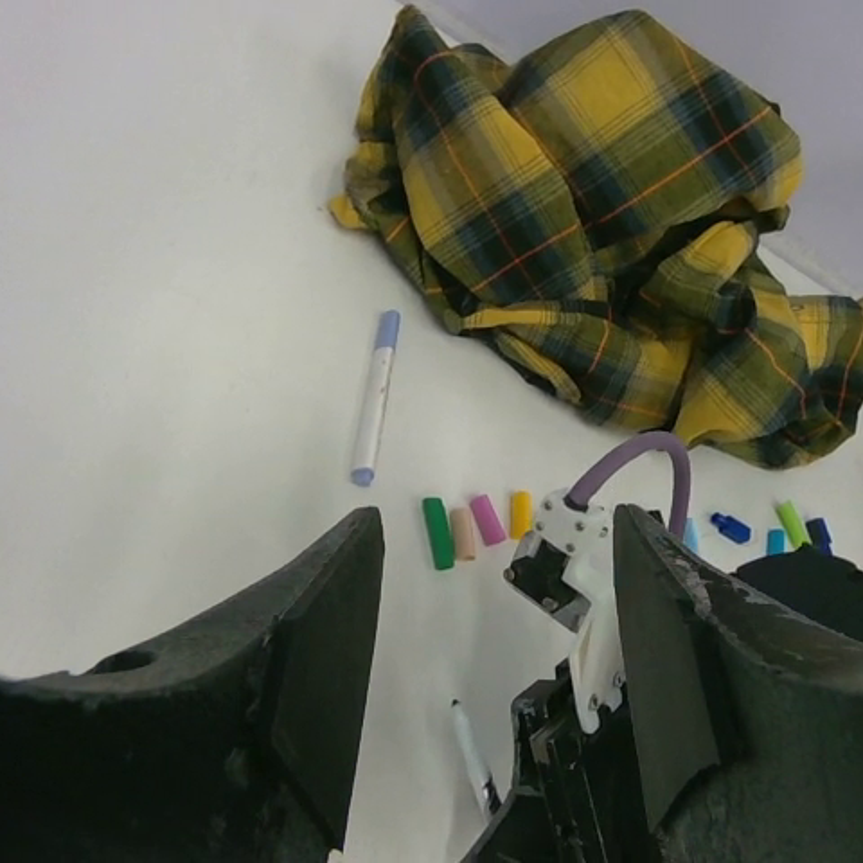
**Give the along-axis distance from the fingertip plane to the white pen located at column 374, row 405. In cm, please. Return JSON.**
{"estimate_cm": 19.8}

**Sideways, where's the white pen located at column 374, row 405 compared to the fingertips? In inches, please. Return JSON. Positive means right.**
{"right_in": -2.9}

